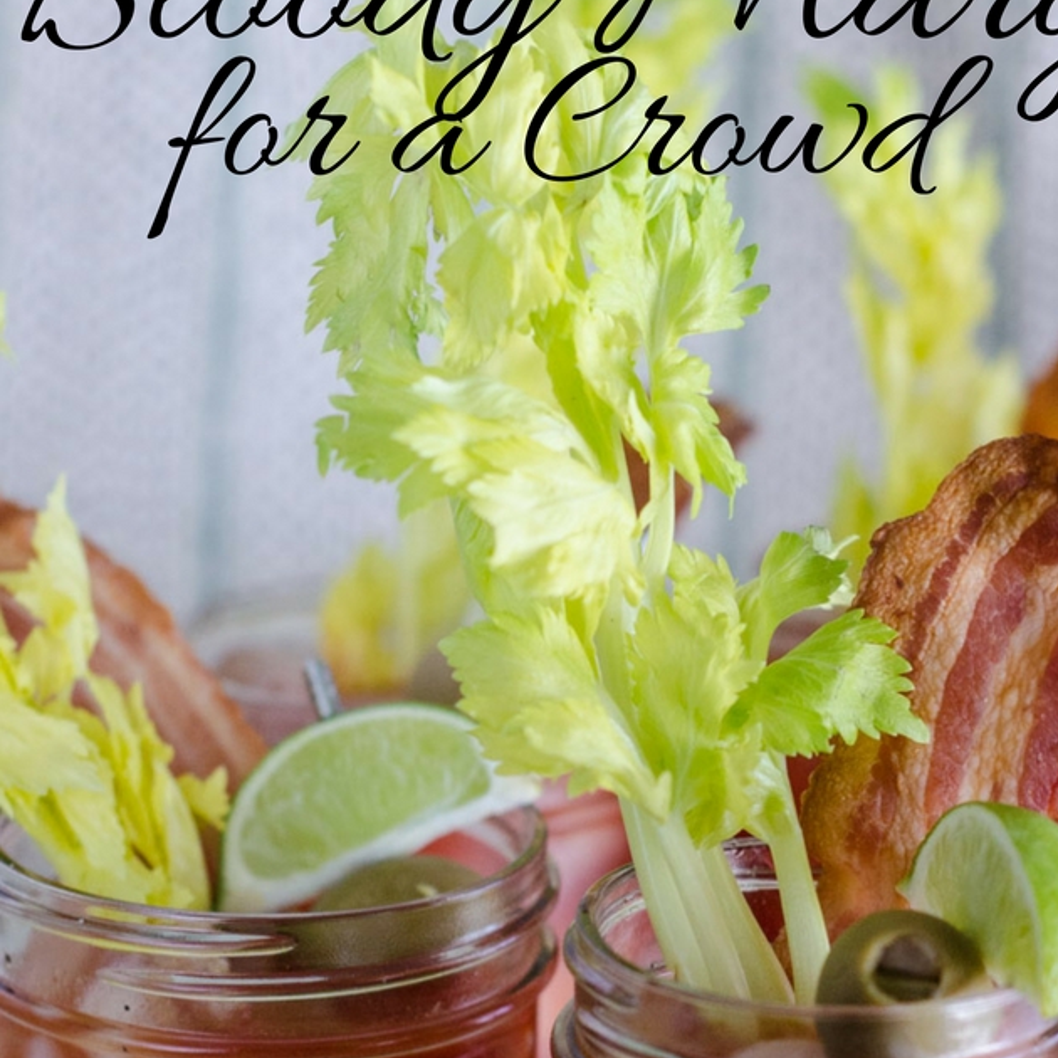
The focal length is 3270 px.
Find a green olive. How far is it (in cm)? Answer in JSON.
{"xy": [387, 922], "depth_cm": 51.6}
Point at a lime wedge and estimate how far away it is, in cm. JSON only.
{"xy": [356, 800], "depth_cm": 54.9}
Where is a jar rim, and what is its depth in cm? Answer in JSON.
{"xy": [796, 1033], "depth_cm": 46.2}
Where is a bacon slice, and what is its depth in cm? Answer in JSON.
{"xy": [973, 662], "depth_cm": 48.7}
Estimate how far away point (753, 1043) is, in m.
0.464
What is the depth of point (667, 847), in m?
0.474
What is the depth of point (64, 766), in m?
0.509
